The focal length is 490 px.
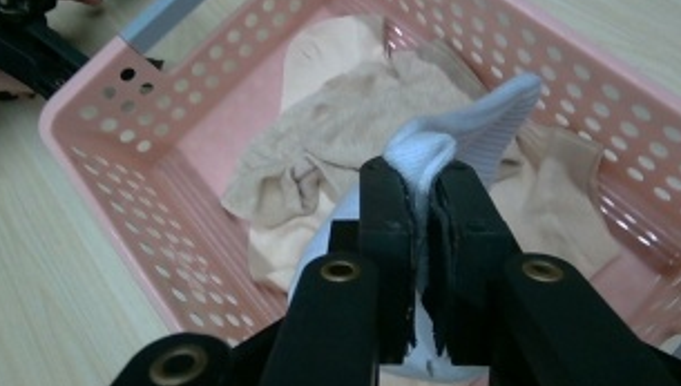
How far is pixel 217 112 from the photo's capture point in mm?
333

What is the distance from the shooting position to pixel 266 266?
28.4 centimetres

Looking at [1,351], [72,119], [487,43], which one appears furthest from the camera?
[1,351]

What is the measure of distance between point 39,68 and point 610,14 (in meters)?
0.35

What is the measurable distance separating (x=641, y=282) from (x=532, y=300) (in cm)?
21.5

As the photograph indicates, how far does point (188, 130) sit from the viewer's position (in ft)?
1.09

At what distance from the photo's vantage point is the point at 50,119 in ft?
0.86

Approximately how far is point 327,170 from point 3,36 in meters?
0.21

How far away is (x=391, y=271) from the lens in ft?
0.26

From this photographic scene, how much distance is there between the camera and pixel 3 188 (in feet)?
1.21

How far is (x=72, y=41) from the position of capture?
39.8 cm

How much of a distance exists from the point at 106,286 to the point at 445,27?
26.6cm

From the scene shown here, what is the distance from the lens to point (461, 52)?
28.0 cm

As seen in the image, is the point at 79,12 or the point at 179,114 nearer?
the point at 179,114

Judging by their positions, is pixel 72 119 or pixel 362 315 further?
pixel 72 119

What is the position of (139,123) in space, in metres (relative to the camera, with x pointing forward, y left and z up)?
(0.304, 0.123, 0.043)

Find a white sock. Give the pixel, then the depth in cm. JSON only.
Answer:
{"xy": [467, 137], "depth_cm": 14.8}

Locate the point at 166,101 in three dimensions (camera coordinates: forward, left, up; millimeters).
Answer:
(304, 107, 57)
